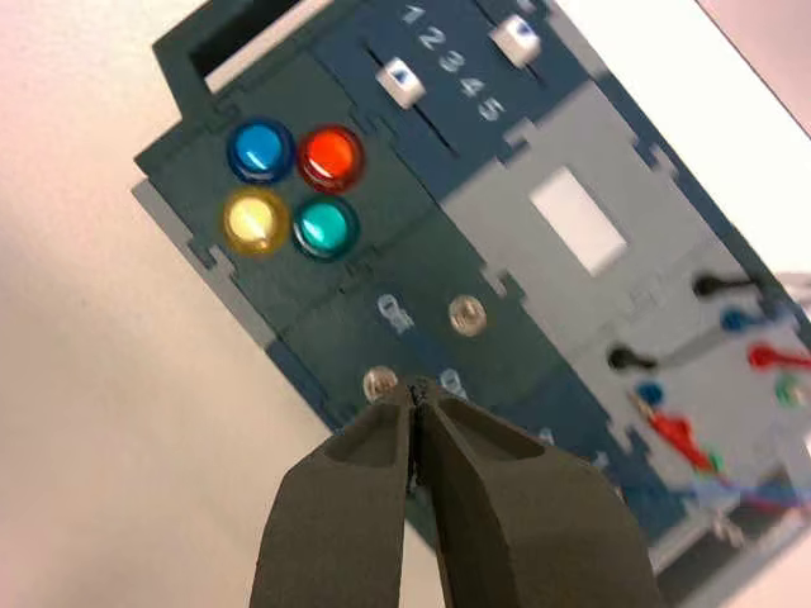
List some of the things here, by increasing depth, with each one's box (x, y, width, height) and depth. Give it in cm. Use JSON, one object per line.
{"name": "black probe plug", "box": [692, 272, 66, 26], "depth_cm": 26.6}
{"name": "red probe plug", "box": [648, 413, 70, 61], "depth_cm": 26.6}

